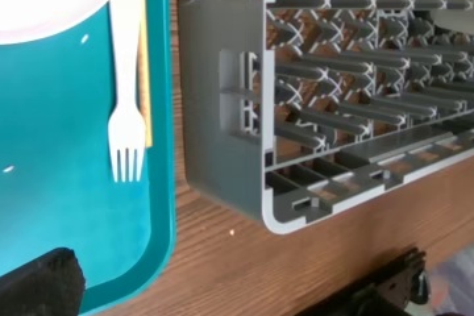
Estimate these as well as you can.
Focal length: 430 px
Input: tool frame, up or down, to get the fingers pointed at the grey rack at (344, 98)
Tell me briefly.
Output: The gripper should go down.
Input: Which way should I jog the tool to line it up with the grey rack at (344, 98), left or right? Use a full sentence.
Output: In the photo, the grey rack at (344, 98) is found to the right of the gripper.
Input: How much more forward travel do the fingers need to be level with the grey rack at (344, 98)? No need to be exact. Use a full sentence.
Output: Along the tool axis, the grey rack at (344, 98) sits beyond the tool tip by 34cm.
